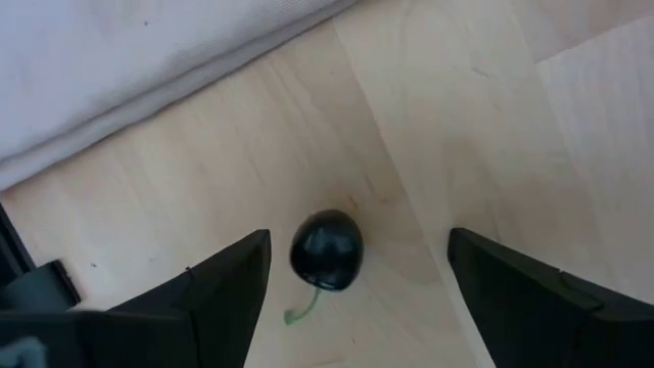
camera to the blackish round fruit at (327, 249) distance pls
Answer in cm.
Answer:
about 9.6 cm
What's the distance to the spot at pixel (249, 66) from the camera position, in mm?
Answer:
about 104 mm
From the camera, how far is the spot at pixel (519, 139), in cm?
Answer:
about 9.2 cm
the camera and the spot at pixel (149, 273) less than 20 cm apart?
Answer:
yes
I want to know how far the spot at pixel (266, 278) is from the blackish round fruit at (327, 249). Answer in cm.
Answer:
about 2.0 cm
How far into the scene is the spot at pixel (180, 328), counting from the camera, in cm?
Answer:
about 5.4 cm
